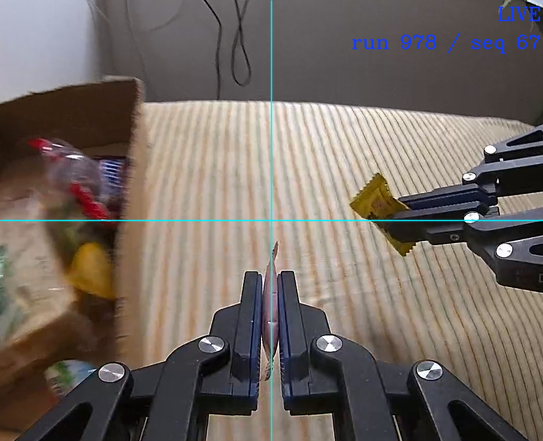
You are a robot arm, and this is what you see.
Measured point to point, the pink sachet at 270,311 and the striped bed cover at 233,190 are 5.7 in apart.
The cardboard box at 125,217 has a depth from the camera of 5.4 in.
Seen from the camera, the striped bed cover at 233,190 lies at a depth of 9.4 in.
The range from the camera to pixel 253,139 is 11.0 in.
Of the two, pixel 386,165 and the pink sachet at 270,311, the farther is pixel 386,165.
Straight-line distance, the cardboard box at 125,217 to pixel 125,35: 22.1 in.
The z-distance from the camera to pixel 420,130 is 12.5 in.
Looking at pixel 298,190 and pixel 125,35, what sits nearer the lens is pixel 298,190.
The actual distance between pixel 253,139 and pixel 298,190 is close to 2.7 in.
